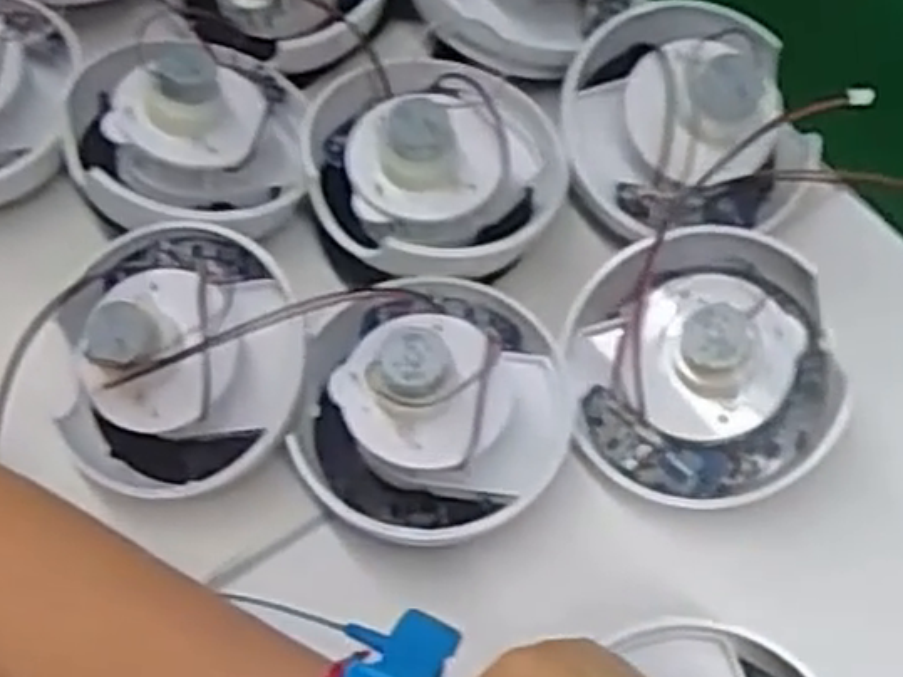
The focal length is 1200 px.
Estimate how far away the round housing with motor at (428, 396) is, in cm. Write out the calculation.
Edges: (285, 434), (571, 433)
True size ≈ 10.9 cm
Size in pixels = √((571 − 285)² + (434 − 433)²) = 286 px
Distance = focal length × true size ÷ size in pixels = 1200 × 10.9 ÷ 286 = 45.7 cm
